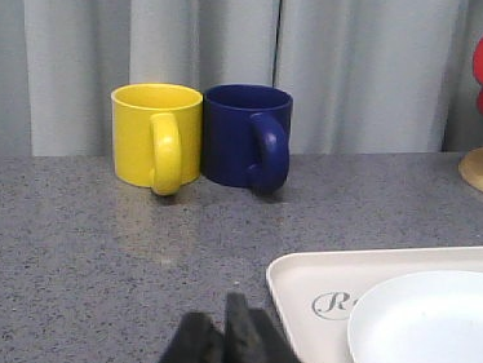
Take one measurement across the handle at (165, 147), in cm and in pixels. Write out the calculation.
True size ≈ 7.4 cm
Opposite edges: (165, 112), (167, 194)
Size in pixels = √((167 - 165)² + (194 - 112)²) = 82 px
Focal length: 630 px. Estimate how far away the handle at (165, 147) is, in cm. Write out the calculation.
Distance from the camera = focal length · true size / size in pixels = 630 · 7.4 / 82 = 56.9 cm
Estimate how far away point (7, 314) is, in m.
0.423
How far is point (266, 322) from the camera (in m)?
0.112
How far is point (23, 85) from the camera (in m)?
0.663
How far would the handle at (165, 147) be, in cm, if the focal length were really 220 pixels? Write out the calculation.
Distance from the camera = focal length · true size / size in pixels = 220 · 7.4 / 82 = 19.9 cm
